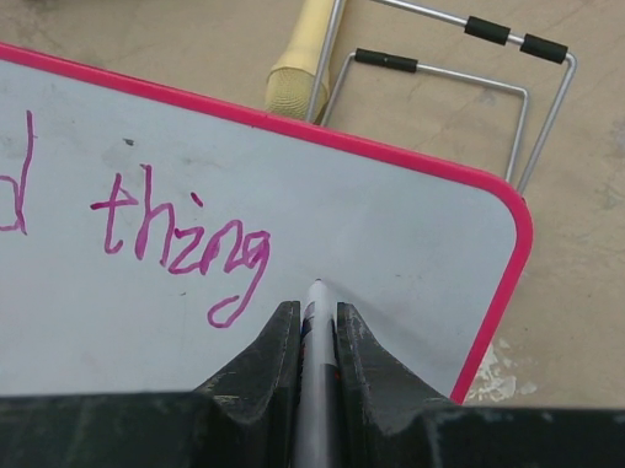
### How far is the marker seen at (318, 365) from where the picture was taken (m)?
Approximately 0.111 m.

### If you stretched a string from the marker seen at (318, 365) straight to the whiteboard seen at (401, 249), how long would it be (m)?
Approximately 0.101 m.

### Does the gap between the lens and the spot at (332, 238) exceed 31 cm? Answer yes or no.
No.

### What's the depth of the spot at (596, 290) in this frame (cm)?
Approximately 32.7 cm.

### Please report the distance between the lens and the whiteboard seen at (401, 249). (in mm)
Approximately 202 mm.

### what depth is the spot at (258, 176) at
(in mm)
Approximately 203 mm.

